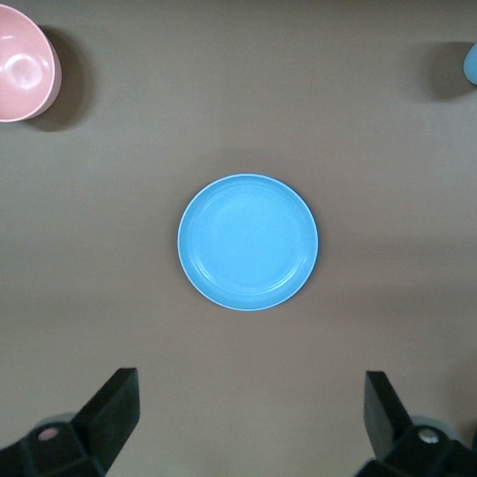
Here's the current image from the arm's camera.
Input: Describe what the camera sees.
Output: A round, light-coloured piece of tableware sits near the middle of a plain greyish surface, with a pink item cut off at the upper left and a small rounded item cut off at the right edge. Two dark gripper fingers reach in from the bottom corners.
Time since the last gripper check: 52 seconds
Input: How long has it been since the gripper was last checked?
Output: It has been 52 seconds since the last gripper check.
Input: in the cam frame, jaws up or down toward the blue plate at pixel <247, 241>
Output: up
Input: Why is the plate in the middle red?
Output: The plate in the middle is actually blue, not red.
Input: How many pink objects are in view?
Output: Just one
